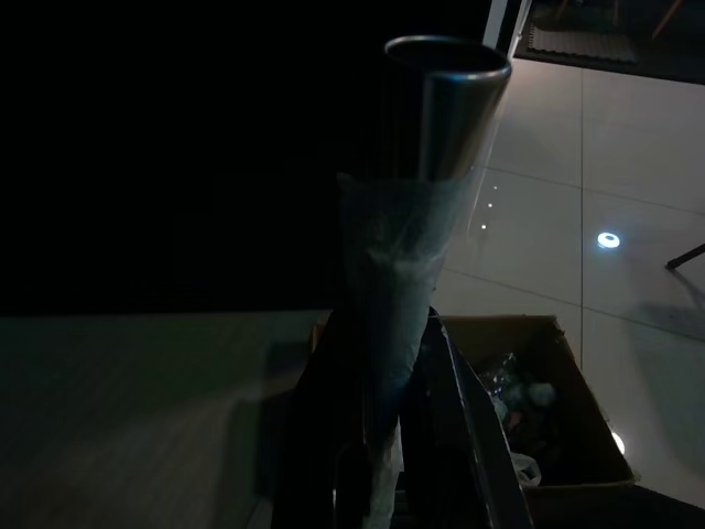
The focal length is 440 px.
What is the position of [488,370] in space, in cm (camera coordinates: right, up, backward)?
(24.5, -19.1, -81.1)

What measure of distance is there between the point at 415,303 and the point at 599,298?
1.160m

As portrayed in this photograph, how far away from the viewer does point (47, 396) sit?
2.814ft

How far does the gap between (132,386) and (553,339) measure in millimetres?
800

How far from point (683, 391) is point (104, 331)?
3.967 feet

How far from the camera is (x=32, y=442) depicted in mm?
818

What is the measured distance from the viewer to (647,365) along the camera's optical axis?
0.931 m

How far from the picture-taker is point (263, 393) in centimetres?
86.4

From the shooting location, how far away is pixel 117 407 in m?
0.845

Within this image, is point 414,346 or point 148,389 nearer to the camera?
point 414,346

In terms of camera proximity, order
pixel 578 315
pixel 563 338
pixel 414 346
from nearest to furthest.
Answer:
pixel 414 346
pixel 563 338
pixel 578 315

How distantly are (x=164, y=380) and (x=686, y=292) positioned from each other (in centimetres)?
122.4

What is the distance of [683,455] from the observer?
80.4cm

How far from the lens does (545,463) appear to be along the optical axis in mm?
689

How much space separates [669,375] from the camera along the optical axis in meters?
0.914

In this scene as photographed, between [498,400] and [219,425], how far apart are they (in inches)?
19.83

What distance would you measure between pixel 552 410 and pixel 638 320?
1.402ft

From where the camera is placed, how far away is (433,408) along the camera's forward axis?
2.67 inches

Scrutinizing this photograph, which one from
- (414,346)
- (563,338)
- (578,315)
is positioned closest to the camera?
(414,346)

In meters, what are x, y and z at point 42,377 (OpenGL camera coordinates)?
(-0.622, -0.221, -0.877)

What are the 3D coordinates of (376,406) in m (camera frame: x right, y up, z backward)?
(0.004, -0.024, -0.078)

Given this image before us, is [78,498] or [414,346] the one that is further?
[78,498]

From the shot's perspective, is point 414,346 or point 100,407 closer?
point 414,346
